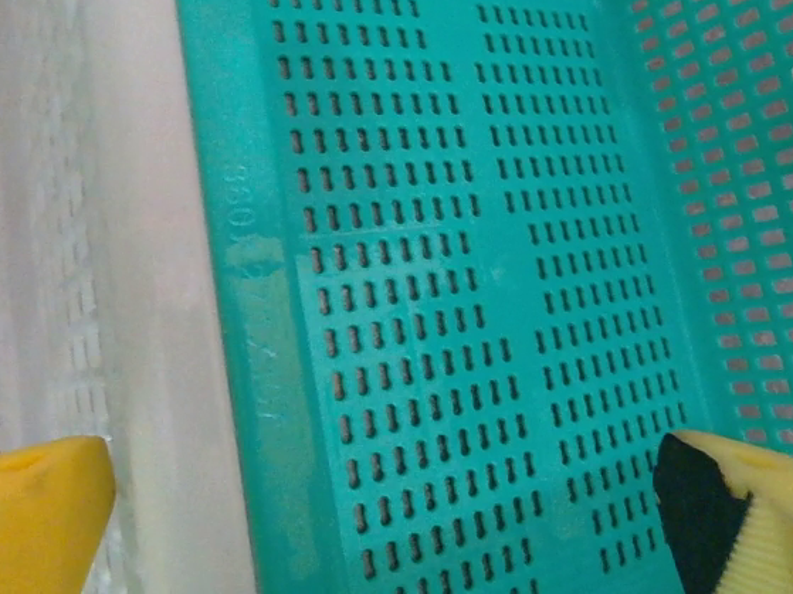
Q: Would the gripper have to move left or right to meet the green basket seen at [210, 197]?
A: left
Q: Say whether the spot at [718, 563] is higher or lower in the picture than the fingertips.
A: lower
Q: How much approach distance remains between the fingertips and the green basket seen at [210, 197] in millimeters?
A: 13
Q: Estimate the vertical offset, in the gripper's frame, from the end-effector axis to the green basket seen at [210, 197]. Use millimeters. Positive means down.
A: -42
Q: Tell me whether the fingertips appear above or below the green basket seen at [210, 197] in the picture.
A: below
